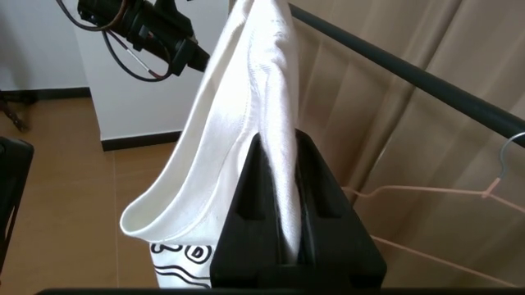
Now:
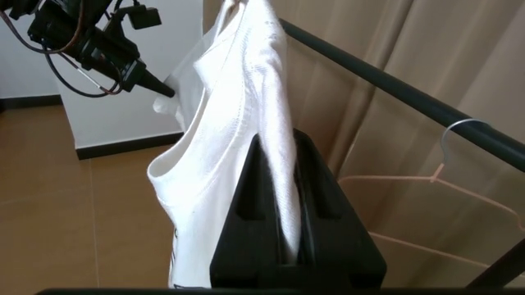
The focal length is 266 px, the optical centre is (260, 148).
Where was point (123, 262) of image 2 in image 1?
[140, 254]
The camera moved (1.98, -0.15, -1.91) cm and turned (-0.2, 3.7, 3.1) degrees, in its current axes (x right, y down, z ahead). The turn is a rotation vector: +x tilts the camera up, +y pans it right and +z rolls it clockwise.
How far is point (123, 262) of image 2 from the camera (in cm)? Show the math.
In image 1: (140, 254)
Lens distortion: small
Corrected for the turn = (140, 254) rotated by (0.2, -3.7, -3.1) degrees = (125, 263)
Parallax in x = 125 − 123 = 2 px, too small to triangulate
Estimated depth ≈ 129.5 cm
